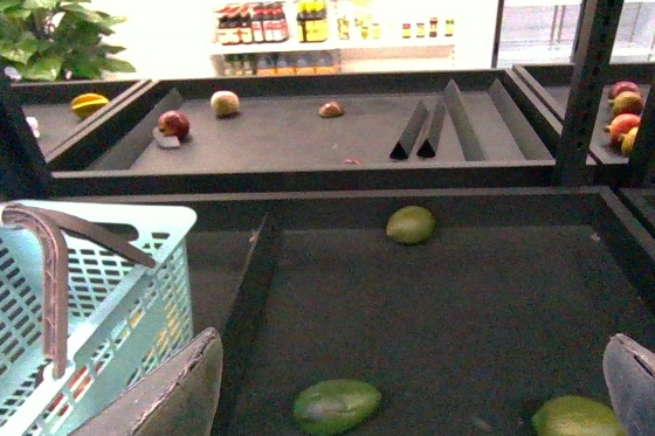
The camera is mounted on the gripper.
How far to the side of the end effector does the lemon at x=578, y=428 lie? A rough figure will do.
right: 194mm

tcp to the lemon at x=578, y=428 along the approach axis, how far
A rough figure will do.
231mm

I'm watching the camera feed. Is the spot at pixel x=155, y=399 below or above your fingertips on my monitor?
below

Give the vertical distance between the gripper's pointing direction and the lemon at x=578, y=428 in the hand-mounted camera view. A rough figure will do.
down: 320mm

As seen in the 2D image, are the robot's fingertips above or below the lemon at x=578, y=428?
above

